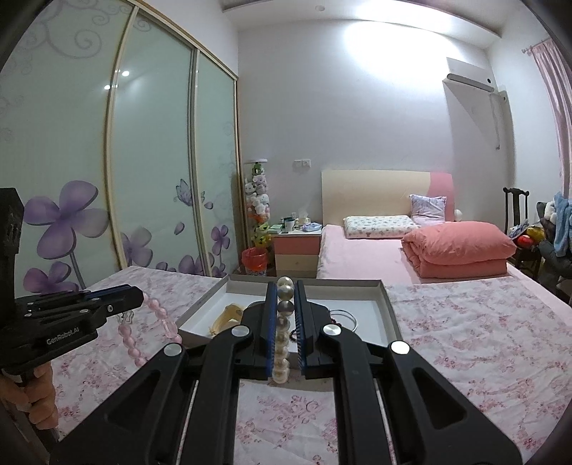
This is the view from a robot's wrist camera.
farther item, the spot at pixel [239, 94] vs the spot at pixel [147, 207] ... the spot at pixel [239, 94]
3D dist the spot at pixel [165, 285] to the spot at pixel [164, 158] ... 1.08 metres
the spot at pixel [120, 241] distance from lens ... 0.86 metres
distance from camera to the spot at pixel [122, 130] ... 0.84 metres
